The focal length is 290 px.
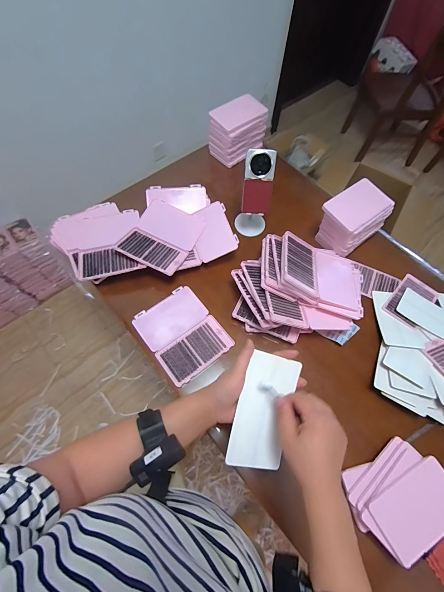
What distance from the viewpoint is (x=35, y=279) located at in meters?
1.53

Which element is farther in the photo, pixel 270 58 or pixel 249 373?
pixel 270 58

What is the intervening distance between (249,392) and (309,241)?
26.80 inches

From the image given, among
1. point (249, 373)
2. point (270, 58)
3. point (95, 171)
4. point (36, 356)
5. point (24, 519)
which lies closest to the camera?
point (24, 519)

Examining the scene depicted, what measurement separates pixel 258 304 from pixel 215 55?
1726 millimetres

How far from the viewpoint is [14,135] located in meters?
1.17

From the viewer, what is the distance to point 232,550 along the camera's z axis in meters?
0.36

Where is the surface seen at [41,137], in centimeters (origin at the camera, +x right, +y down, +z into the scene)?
(-80.5, -70.7, 128.9)

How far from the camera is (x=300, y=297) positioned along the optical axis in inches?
29.02

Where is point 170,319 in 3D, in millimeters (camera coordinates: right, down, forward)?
(-142, 64, 785)

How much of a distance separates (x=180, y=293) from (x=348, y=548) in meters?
0.63

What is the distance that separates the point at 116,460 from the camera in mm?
386

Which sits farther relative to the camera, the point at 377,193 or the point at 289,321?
the point at 377,193

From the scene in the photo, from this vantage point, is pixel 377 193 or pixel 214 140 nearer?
pixel 377 193

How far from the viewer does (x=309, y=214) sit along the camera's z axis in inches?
38.20

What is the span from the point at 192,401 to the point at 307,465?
0.18 metres

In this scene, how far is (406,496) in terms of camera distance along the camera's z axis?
22.16 inches

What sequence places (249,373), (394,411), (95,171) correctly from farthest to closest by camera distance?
1. (95,171)
2. (394,411)
3. (249,373)

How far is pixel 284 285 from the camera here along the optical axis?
71.2 centimetres

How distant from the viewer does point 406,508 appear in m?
0.56

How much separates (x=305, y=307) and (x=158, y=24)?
1.60 m

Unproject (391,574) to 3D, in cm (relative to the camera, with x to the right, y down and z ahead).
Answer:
(33.9, 55.8, 57.2)

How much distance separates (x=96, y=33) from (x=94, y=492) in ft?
5.45
